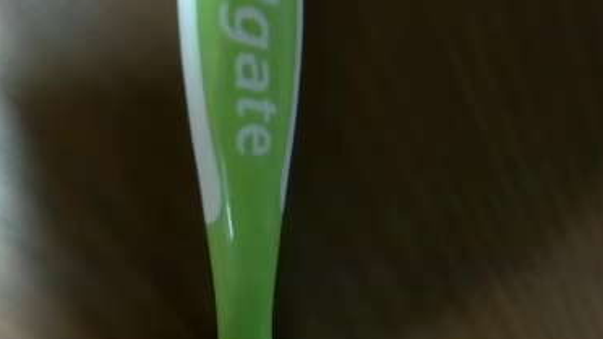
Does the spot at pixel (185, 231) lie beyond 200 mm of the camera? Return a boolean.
false
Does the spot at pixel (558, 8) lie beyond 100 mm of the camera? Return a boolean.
false
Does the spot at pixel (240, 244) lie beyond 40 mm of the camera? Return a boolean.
true
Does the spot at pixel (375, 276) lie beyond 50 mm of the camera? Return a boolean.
true
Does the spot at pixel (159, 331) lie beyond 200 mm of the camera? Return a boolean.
false
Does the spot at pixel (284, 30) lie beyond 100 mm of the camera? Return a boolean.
false
